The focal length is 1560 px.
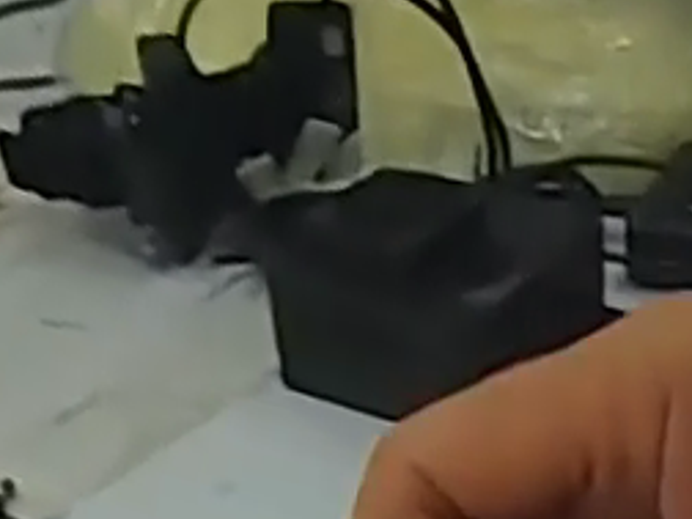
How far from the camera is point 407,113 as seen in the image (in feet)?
1.849

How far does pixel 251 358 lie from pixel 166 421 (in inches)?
1.34

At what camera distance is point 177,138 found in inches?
20.88

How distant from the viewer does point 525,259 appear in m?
0.444

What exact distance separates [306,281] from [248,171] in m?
0.092

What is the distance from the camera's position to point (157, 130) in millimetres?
528

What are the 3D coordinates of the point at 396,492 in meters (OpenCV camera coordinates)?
(0.008, 0.036, 0.241)

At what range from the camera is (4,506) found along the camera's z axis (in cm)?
43.5

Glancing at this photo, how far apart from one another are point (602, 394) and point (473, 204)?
21.4cm

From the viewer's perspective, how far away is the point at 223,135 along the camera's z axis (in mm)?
547

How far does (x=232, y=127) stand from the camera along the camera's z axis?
0.551 m

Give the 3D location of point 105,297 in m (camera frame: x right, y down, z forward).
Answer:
(-0.078, 0.013, 0.537)

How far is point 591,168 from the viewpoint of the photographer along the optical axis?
1.706 feet

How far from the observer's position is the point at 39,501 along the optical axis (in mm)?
439

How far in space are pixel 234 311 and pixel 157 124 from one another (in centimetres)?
6.9

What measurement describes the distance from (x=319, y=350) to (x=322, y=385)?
0.011 m

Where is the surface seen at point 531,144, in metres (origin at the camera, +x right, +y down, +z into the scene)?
(0.063, -0.039, 0.531)
